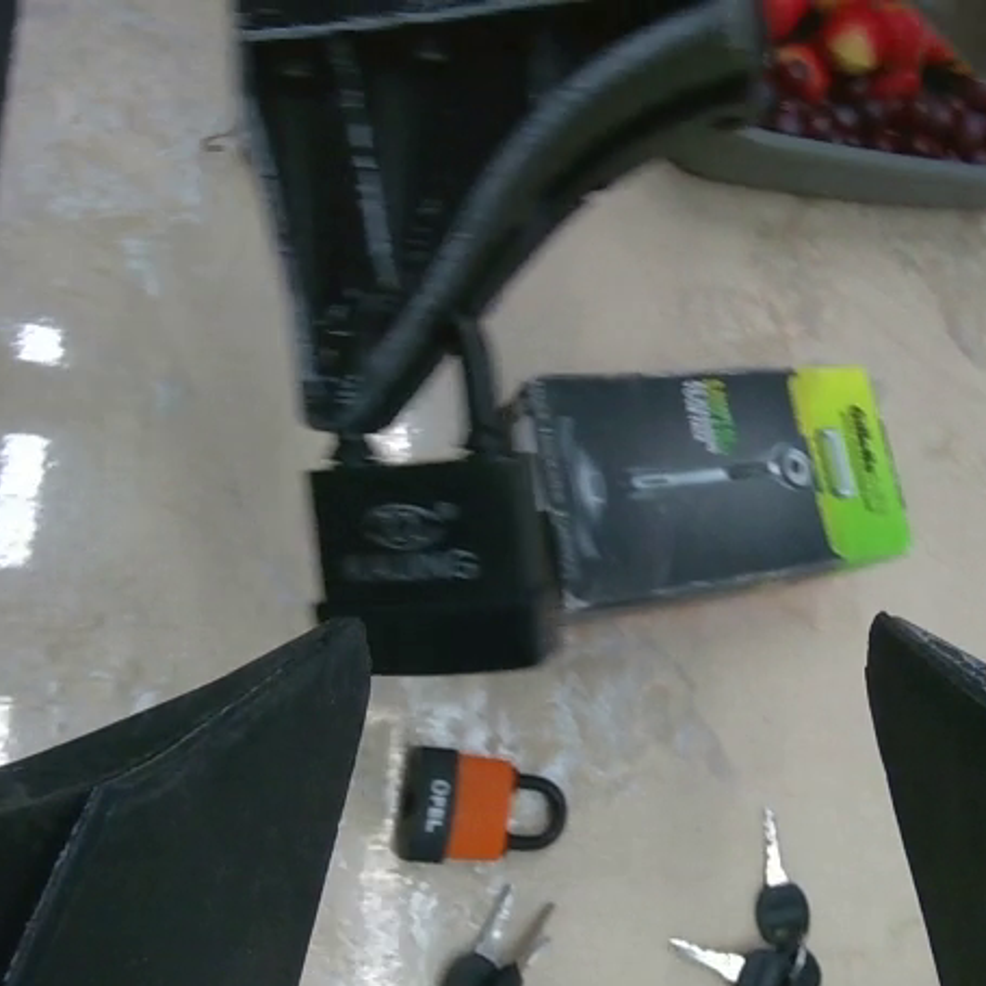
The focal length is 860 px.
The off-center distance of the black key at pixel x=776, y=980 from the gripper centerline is 7 centimetres right.
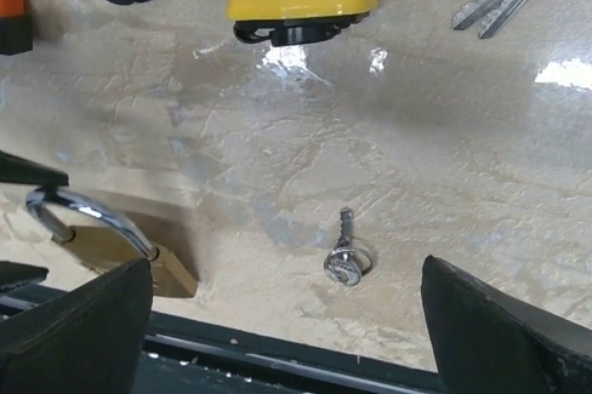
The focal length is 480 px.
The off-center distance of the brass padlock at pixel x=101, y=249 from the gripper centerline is 10 centimetres left.
